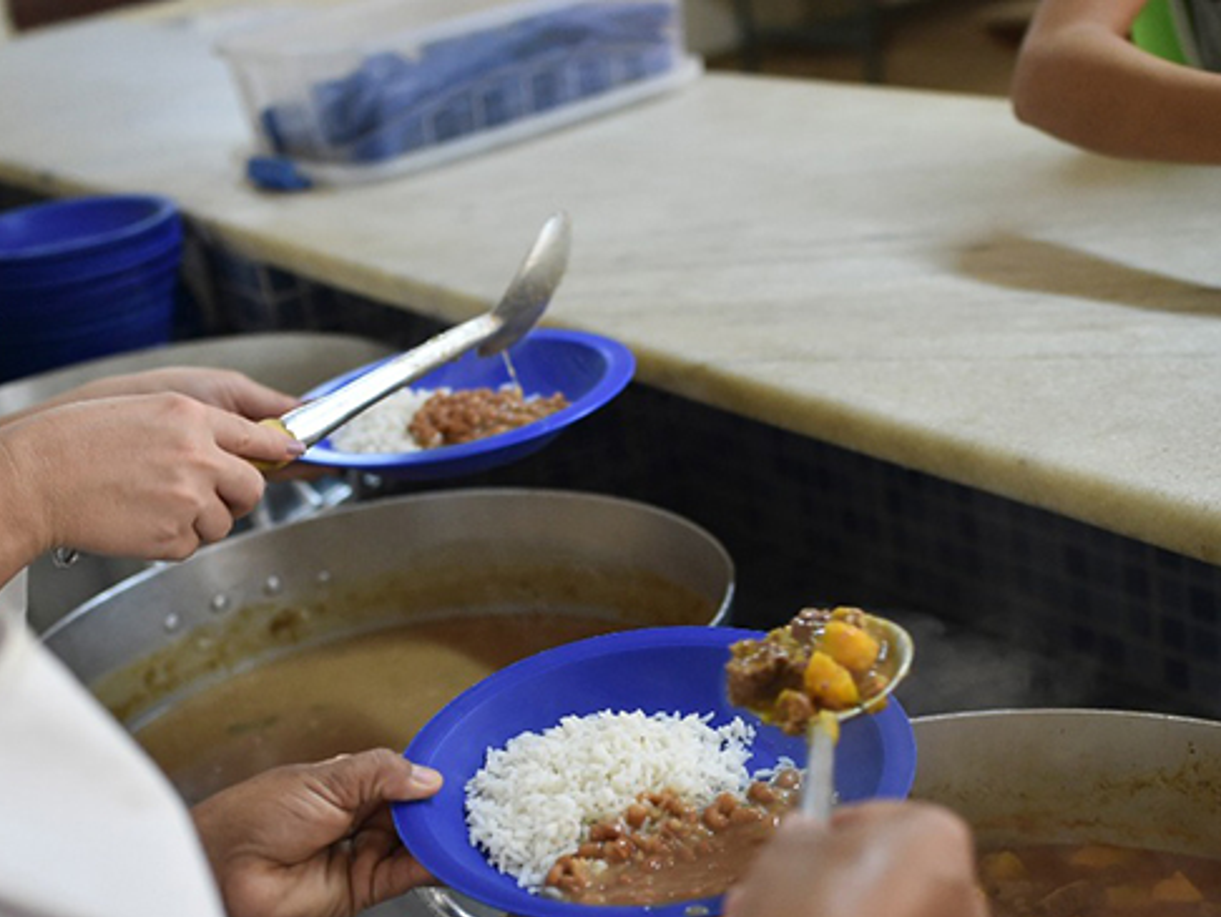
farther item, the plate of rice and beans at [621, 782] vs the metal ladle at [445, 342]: The metal ladle.
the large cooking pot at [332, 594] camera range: 1.51 m.
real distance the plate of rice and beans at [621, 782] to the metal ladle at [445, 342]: 0.35 m.
